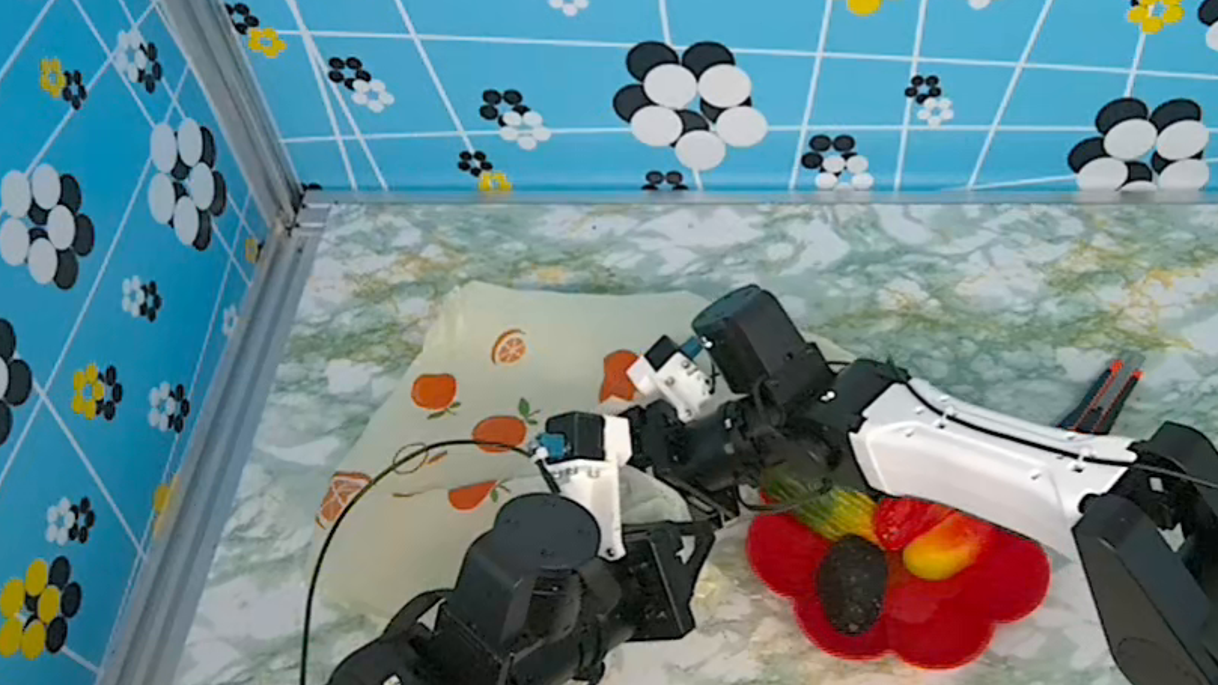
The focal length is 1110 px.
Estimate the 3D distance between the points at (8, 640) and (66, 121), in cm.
40.4
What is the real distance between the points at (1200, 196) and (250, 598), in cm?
106.2
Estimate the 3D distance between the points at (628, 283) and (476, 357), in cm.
20.2
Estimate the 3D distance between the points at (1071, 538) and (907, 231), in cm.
68.5
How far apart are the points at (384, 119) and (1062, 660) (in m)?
0.856
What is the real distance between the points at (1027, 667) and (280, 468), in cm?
68.1
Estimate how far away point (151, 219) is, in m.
1.027
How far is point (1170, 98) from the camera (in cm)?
118.0
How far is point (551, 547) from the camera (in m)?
0.574
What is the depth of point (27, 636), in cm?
84.7
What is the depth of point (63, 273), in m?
0.894
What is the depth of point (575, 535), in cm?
58.7
